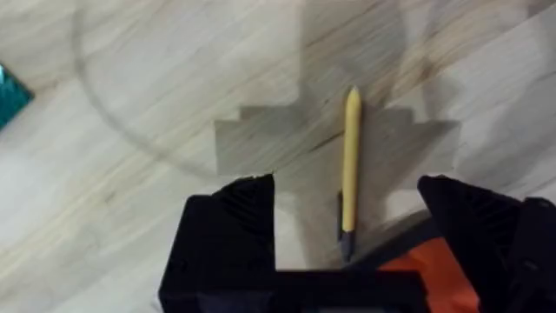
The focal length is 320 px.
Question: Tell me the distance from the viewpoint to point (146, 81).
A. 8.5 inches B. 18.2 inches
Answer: A. 8.5 inches

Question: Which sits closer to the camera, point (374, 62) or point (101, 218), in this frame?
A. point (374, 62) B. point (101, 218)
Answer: A. point (374, 62)

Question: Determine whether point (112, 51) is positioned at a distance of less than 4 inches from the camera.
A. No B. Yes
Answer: A. No

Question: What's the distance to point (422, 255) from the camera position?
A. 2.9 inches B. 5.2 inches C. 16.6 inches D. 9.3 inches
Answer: D. 9.3 inches

